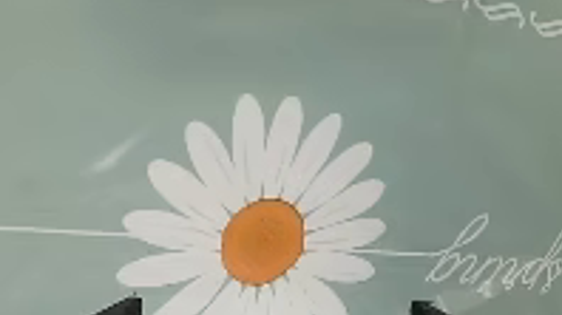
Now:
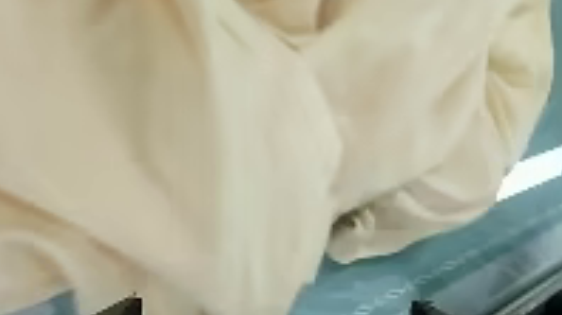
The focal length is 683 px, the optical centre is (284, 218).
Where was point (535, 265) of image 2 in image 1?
out of view
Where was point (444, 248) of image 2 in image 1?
out of view
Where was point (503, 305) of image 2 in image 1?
out of view
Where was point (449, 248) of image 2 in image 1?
out of view
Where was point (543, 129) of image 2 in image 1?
out of view
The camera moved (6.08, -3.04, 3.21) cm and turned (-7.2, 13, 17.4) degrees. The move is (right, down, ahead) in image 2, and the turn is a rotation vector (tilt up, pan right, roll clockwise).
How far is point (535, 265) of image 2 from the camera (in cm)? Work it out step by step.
In image 1: out of view, so can't triangulate
Depth ~ 64.1 cm
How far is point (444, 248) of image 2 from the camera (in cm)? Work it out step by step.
In image 1: out of view, so can't triangulate
Depth ~ 51.2 cm
